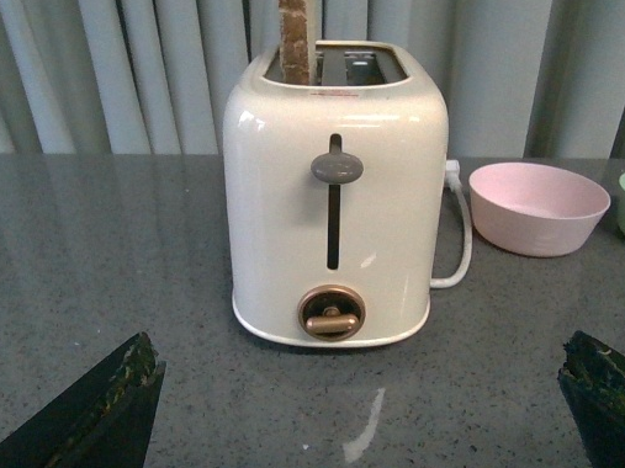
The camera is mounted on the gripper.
Seen from the camera, the spot at pixel (117, 260) lies at a depth of 413 mm.
Of the two, the spot at pixel (290, 63) and the spot at pixel (437, 67), the farther is the spot at pixel (437, 67).
The distance from the camera to the spot at pixel (324, 434) is 260 mm.
The z-distance from the camera to the spot at pixel (406, 111) is 242 mm.
The spot at pixel (248, 450) has a depth from the camera of 251 mm.
A string stretched from the spot at pixel (437, 67) to the spot at pixel (248, 450) would measure 514 mm.
The camera is separated from the spot at pixel (206, 26) by 555 mm.
